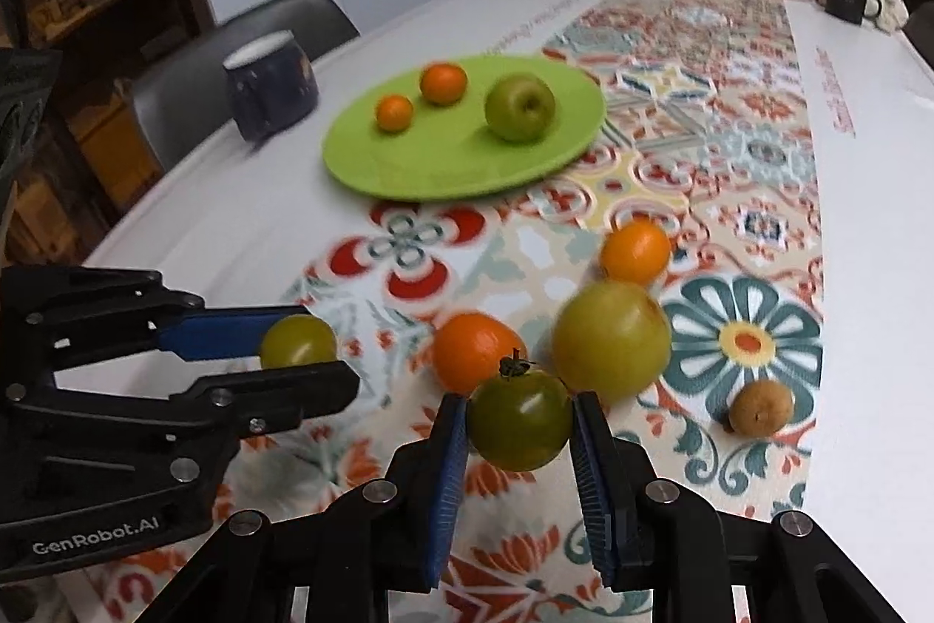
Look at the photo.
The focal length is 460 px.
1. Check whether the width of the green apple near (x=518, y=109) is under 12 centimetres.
yes
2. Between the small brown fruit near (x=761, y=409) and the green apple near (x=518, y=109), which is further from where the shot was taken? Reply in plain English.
Measured from the camera, the farther of the green apple near (x=518, y=109) and the small brown fruit near (x=761, y=409) is the green apple.
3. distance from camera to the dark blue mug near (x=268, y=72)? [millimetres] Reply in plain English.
Measured from the camera, the dark blue mug near (x=268, y=72) is 341 millimetres away.
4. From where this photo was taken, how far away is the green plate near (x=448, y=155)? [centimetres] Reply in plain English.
From the viewpoint of this photo, the green plate near (x=448, y=155) is 31.4 centimetres away.
